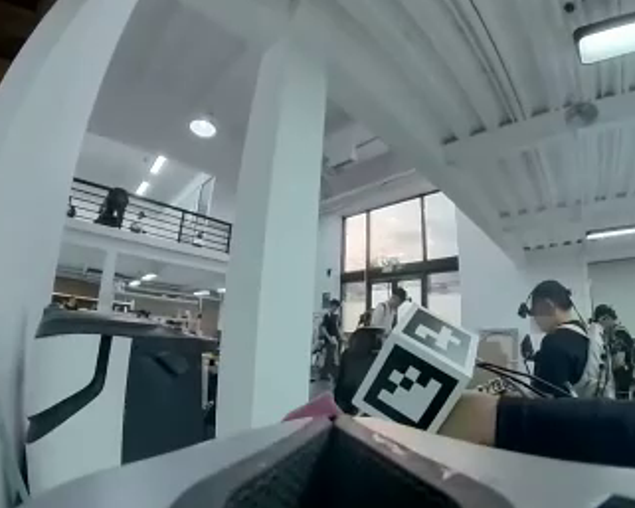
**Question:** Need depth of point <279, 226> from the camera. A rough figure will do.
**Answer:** Approximately 0.9 meters.

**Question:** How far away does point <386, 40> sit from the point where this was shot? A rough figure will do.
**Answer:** The camera is 1.5 meters from point <386, 40>.

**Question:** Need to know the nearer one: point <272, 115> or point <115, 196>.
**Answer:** Going with point <272, 115>.

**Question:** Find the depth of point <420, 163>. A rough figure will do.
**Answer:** I'd say 2.2 meters.

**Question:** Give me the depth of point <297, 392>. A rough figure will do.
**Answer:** 0.9 meters from the camera.

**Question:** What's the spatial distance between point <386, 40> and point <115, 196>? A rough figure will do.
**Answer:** Approximately 6.2 meters.

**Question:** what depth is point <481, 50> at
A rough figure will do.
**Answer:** Roughly 1.4 meters from the viewpoint.

